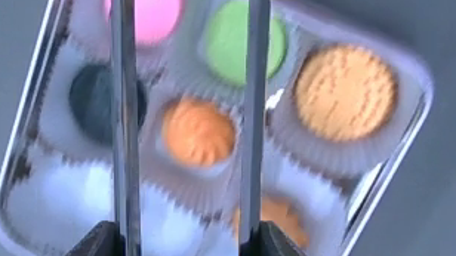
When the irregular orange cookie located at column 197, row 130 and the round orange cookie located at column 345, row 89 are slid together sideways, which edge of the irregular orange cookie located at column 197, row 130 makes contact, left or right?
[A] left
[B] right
B
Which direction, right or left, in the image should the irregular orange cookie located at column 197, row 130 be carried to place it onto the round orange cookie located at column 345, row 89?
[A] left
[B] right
B
